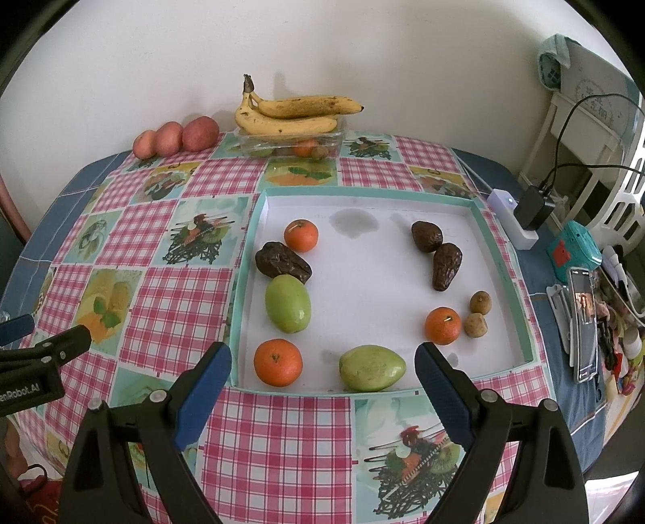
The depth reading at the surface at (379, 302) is 9.4 inches.
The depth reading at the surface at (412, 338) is 8.6 inches.
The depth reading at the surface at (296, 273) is 9.1 inches.
